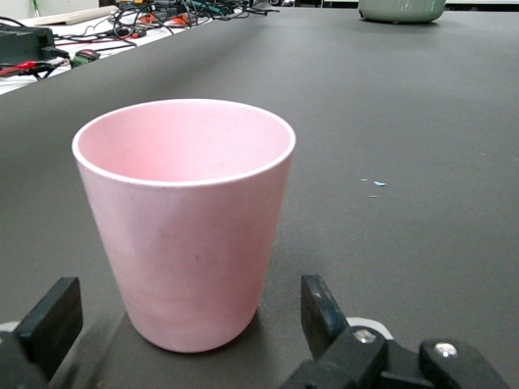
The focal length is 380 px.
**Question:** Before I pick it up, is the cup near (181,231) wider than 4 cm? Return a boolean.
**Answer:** True

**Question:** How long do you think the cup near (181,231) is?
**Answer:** 9.8 cm.

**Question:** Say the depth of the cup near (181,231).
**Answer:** 10.9 cm.

